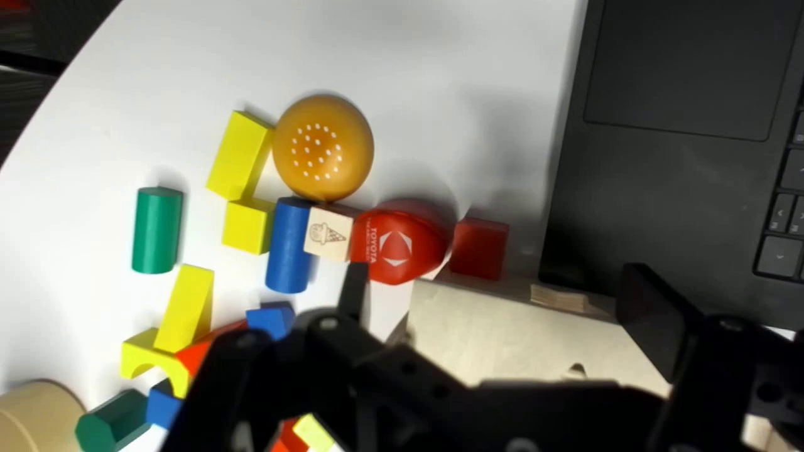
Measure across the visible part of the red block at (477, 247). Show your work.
Physical size: about 2.9 cm
Opposite edges: (453, 243), (504, 252)
Size in pixels = sqrt((504 - 453)^2 + (252 - 243)^2) = 52 px
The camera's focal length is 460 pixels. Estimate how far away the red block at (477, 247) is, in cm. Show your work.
Distance from the camera = focal length * physical size / size in pixels = 460 * 2.9 / 52 = 25.7 cm
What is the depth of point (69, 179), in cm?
36.8
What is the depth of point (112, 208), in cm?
36.2
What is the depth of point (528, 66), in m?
0.268
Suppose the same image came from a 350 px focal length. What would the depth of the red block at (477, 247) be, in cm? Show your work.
Distance from the camera = focal length * physical size / size in pixels = 350 * 2.9 / 52 = 19.5 cm
